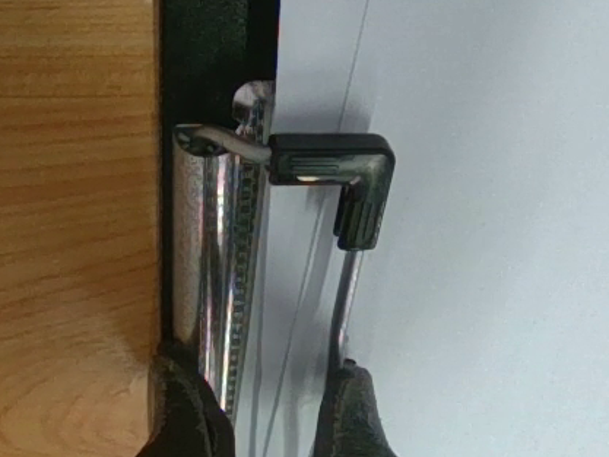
The distance from the camera to the spot at 322,10 is 12.2 cm.
The distance from the camera to the spot at 243,310 is 13.7 cm.
The distance from the camera to the spot at 85,448 is 16.0 cm.
